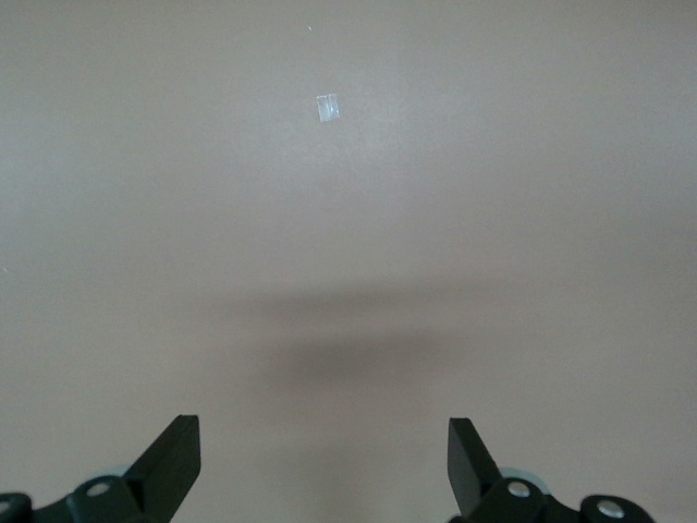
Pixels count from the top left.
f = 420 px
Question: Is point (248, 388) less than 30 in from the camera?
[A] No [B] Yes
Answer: B

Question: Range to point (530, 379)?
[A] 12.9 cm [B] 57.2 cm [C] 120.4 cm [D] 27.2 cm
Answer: B

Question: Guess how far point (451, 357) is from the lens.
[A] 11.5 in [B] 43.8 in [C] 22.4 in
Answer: C

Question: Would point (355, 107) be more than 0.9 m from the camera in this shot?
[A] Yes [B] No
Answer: B

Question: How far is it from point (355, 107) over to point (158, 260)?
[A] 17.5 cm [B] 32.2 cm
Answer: B

